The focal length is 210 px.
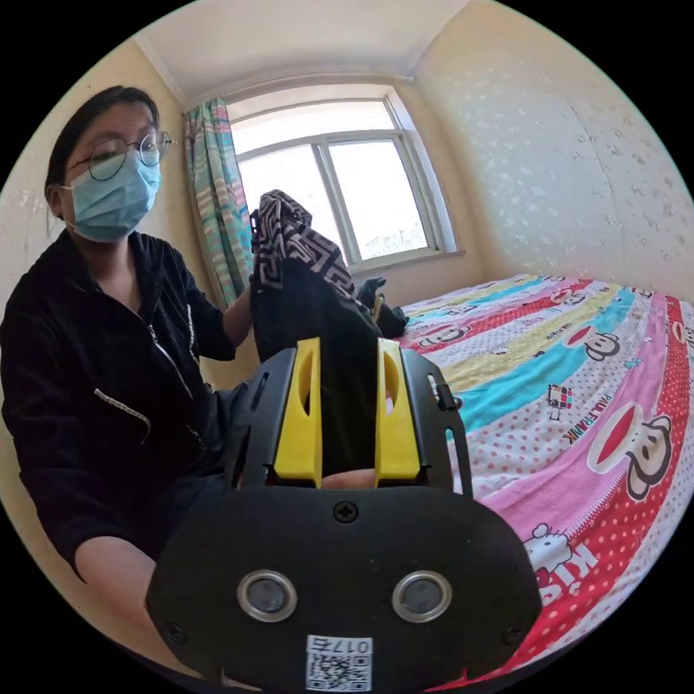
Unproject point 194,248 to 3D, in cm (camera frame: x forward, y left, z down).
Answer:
(118.1, 108.2, -70.5)

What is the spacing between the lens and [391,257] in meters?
1.66

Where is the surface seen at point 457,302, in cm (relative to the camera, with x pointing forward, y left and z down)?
(104.3, -59.9, -24.3)

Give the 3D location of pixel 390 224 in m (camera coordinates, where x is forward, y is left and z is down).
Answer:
(1.655, -0.382, -1.063)

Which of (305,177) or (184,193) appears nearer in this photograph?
(184,193)

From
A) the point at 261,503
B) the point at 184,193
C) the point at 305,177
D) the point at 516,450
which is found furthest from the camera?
the point at 305,177

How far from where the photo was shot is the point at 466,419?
300mm

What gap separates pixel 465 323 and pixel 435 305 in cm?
38.0

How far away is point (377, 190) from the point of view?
1.56 m

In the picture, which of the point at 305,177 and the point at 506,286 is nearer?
the point at 506,286

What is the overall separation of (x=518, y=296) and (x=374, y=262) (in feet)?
3.60

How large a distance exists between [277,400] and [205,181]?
176.0 cm

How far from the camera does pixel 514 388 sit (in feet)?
1.05

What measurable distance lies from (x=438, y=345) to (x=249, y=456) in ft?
2.06

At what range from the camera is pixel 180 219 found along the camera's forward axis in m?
1.03

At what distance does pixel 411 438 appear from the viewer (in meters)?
0.07

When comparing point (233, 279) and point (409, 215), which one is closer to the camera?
point (233, 279)

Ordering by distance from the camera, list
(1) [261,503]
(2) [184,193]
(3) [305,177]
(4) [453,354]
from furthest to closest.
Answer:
(3) [305,177], (2) [184,193], (4) [453,354], (1) [261,503]

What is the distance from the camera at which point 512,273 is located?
1354 mm

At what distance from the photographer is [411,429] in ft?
0.23

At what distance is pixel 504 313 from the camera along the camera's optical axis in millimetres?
687

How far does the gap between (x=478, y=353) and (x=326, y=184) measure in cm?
176.8

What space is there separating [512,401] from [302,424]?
38.0 cm
